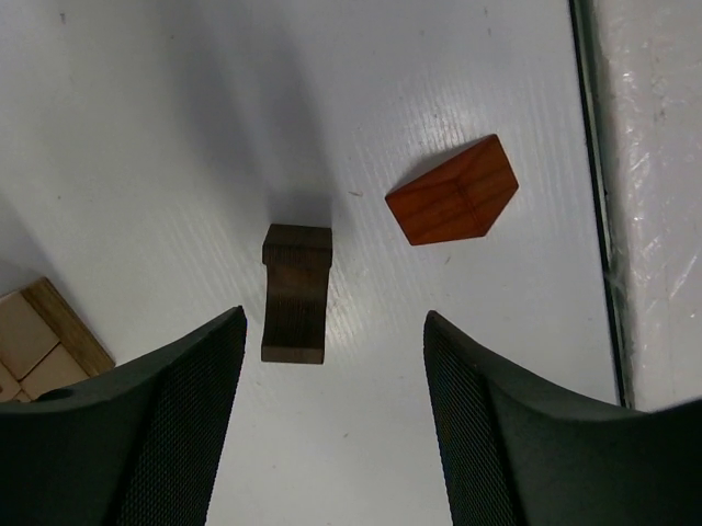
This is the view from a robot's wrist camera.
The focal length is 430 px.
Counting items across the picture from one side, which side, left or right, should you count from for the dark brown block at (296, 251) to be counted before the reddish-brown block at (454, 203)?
Left

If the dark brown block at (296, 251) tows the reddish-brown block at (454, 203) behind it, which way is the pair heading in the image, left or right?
Left

